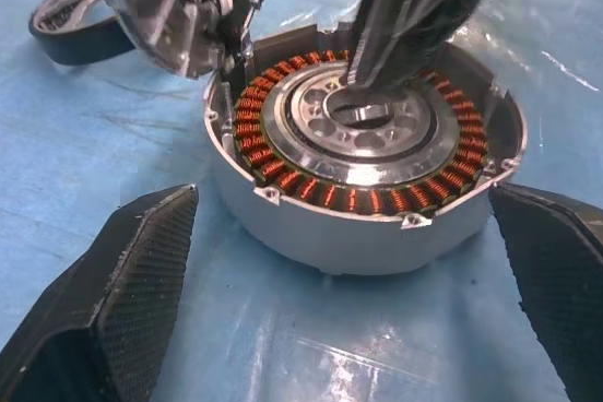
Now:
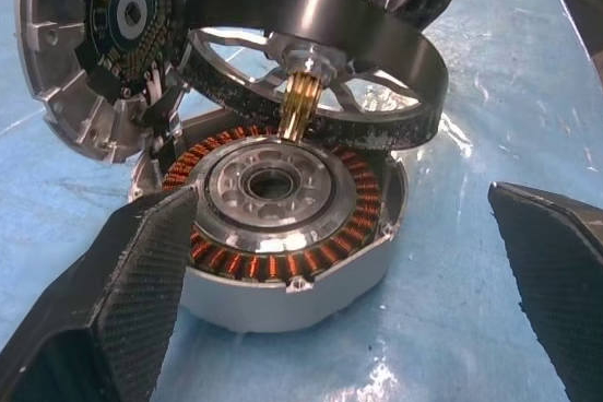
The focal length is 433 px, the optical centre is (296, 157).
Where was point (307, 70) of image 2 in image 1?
moved
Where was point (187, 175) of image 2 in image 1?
[263, 100]
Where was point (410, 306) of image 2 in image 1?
hidden
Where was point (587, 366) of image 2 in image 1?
on the gripper
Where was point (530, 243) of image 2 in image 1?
on the gripper
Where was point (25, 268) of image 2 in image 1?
[77, 205]
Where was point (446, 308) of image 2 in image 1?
hidden
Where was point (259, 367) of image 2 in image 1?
[354, 309]
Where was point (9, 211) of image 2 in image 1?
[49, 145]
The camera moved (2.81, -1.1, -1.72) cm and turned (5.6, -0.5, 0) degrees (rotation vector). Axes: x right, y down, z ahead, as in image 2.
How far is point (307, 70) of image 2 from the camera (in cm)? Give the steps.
Same point in image 1: it moved, so can't triangulate
Depth ≈ 12.6 cm
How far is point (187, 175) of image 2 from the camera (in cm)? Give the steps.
Same point in image 1: (263, 100)
Lens distortion: small
Corrected for the turn = (263, 100) rotated by (-5.6, 0.5, 0) degrees = (267, 143)
Disparity in x = 267 - 187 = 80 px
Pixels from centre = 267 - 296 = -29 px
Depth = (focal length · move right - pixels from centre · move ahead) / disparity = (433 · 2.81 - (-29) · (-1.72)) / 80 = (1216.73 - 49.88) / 80 = 1166.85 / 80 = 14.6 cm
